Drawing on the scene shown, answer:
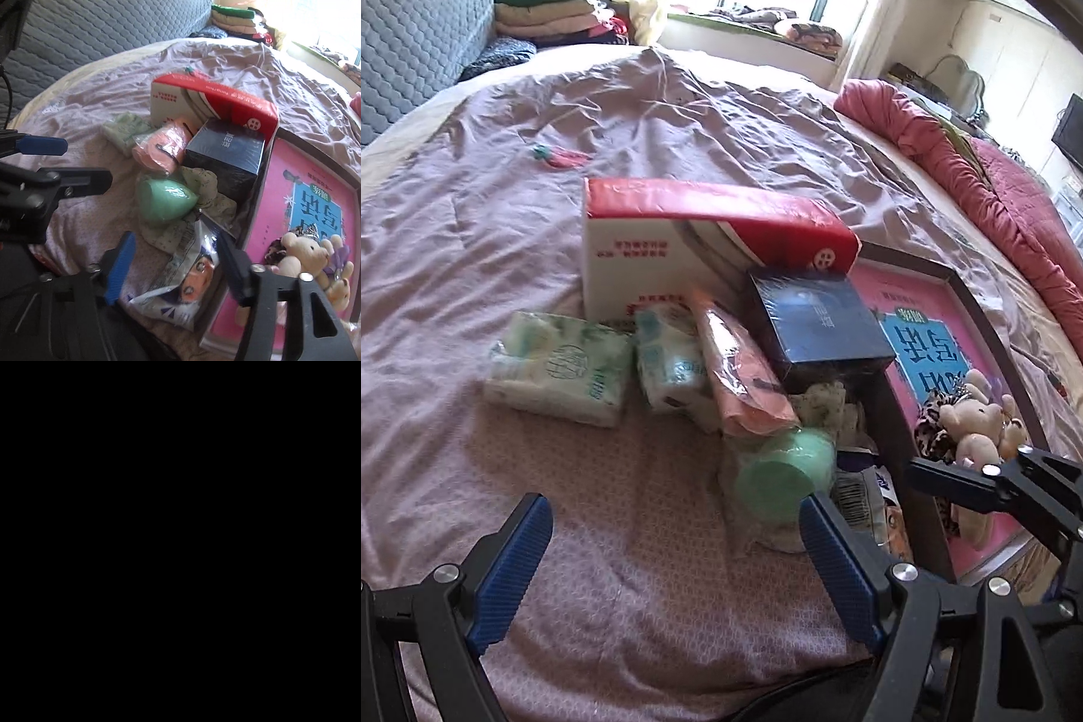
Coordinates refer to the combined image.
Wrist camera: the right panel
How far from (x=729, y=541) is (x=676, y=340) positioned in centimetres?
10.8

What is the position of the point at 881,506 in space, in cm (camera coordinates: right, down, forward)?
(9.1, 7.7, 17.9)

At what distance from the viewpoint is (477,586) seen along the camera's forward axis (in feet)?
0.185

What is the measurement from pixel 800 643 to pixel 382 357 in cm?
30.2

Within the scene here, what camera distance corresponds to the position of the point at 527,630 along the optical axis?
11.4 cm

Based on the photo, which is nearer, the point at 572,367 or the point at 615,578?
the point at 615,578

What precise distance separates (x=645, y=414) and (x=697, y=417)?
0.100ft

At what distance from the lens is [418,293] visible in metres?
0.199

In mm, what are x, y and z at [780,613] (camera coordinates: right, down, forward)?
(34, 127, 155)

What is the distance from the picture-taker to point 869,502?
18.1 cm

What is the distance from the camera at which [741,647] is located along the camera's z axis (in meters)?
0.133

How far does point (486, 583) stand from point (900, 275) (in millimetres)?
424

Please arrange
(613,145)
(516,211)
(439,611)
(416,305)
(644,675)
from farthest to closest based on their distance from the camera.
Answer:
1. (613,145)
2. (516,211)
3. (416,305)
4. (644,675)
5. (439,611)

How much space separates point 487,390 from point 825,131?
0.760 m

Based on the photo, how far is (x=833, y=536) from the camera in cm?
8.9

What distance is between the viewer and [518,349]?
18.1 centimetres

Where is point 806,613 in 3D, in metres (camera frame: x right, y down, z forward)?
(0.049, 0.131, 0.158)

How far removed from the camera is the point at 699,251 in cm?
20.4

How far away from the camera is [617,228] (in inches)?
7.15

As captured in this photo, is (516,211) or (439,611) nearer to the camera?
(439,611)

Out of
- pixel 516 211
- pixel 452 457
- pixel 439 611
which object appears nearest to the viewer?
pixel 439 611

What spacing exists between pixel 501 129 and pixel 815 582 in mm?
608

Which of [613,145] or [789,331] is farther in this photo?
[613,145]
